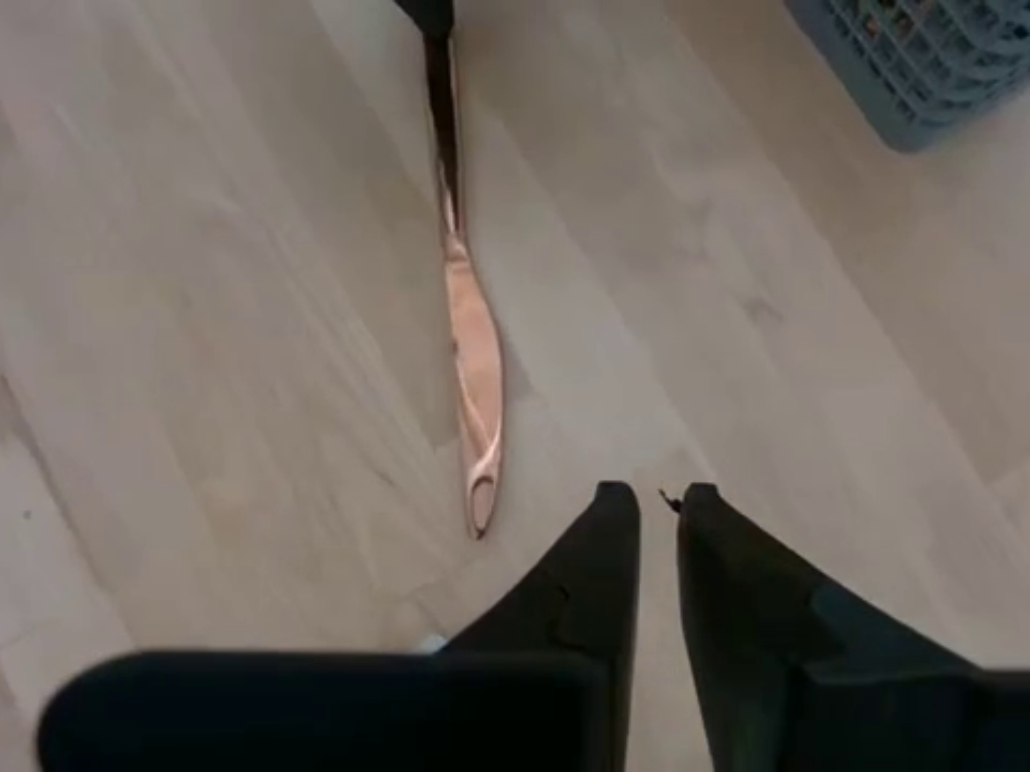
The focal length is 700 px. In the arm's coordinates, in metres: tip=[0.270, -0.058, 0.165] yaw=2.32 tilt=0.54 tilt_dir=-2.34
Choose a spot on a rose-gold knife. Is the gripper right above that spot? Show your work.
Rose-gold knife: at (486, 425)
Where the gripper would land: (633, 512)
Gap right in the picture: about -0.060 m
Gap up in the picture: about 0.035 m
Picture right, in the arm's axes = (cos(yaw), sin(yaw)) = (cos(2.32), sin(2.32)) = (-0.681, 0.732)
Picture up, in the arm's axes = (-sin(yaw), cos(yaw)) = (-0.732, -0.681)
Move = gap right * picture right + gap up * picture up = -0.060 * (-0.681, 0.732) + 0.035 * (-0.732, -0.681) = (0.015, -0.068) m
Target = tip + move = (0.270, -0.058) + (0.015, -0.068) = (0.285, -0.126) m
Distance to move = sqrt(0.015^2 + (-0.068)^2) = 0.070 m
Lined up (within 0.02 m)? 0.070 >= 0.02, so no
